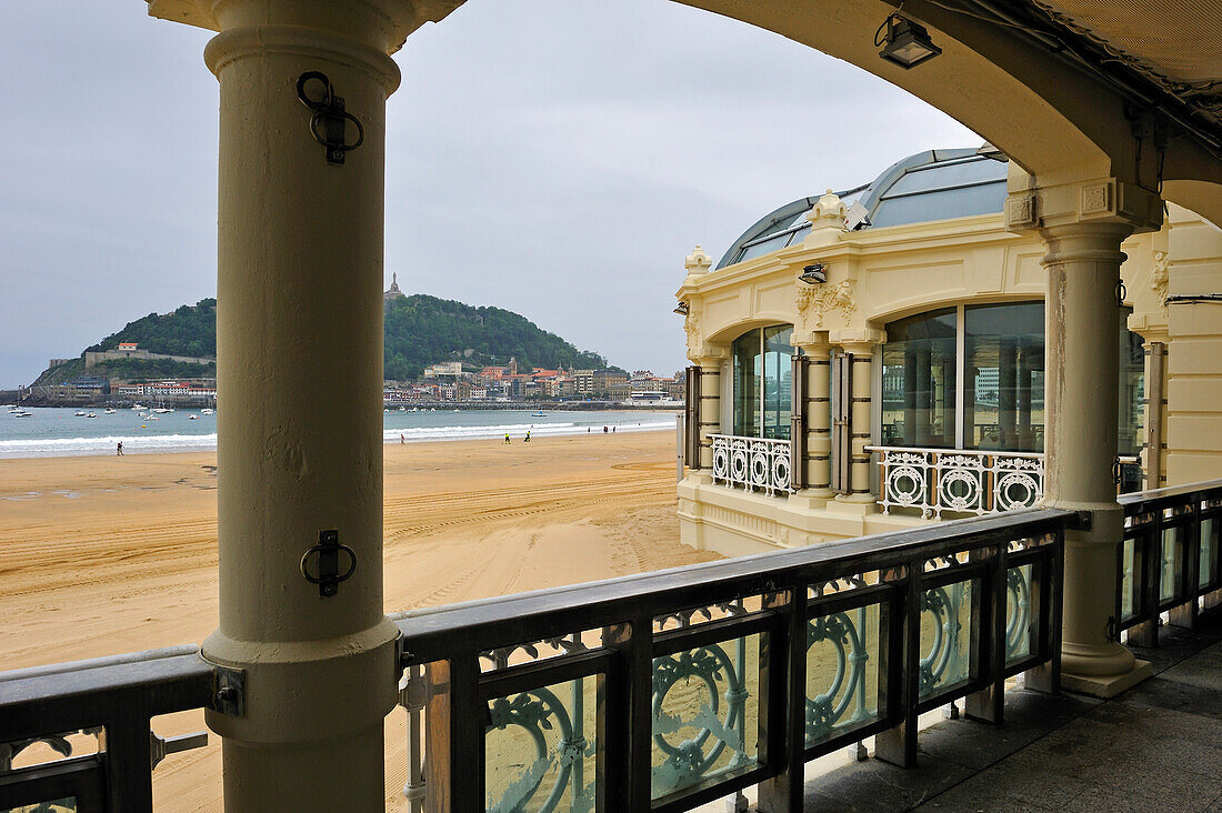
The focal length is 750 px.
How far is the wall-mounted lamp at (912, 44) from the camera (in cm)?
260.7
